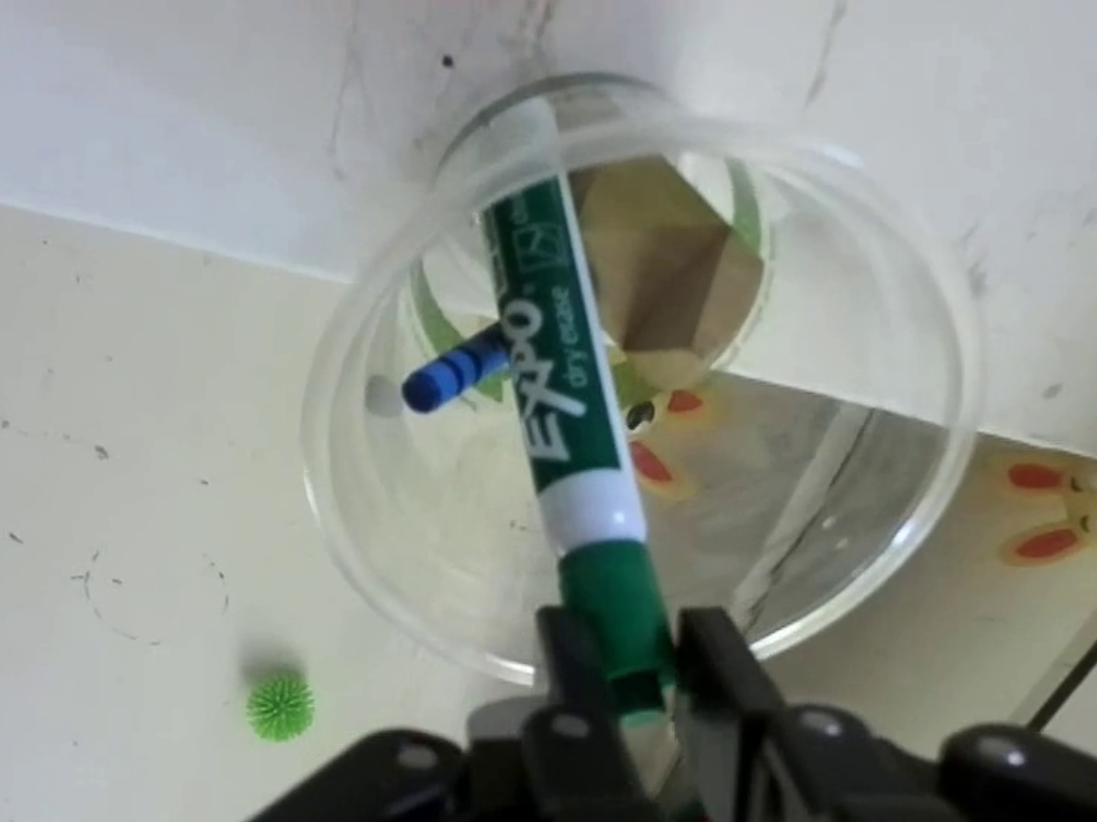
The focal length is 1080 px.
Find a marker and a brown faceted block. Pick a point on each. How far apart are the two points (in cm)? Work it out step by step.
Marker: pixel (561, 338), depth ≈ 18.9 cm
Brown faceted block: pixel (668, 273), depth ≈ 20.8 cm
Offset in the image plane ≈ 2.7 cm
Depth offset = 20.8 - 18.9 = 1.9 cm
Straight-line distance = sqrt(offset in the image plane^2 + depth offset^2) = sqrt(2.7^2 + 1.9^2) = 3.3 cm
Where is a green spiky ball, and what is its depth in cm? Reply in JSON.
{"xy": [279, 709], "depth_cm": 61.7}
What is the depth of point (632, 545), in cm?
18.0
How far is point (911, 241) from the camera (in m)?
0.246
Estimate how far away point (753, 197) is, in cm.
23.1
